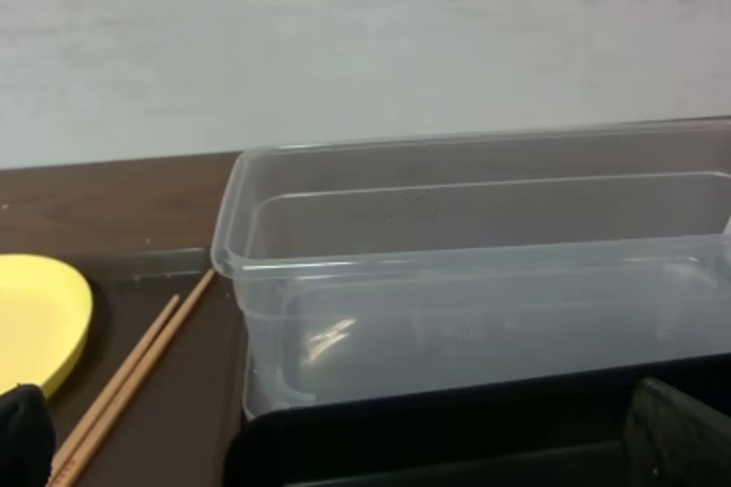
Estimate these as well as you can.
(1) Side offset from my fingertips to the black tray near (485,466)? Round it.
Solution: 7 centimetres right
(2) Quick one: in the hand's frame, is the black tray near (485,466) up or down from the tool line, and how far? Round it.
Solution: 14 centimetres down
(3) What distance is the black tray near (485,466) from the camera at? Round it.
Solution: 27 centimetres
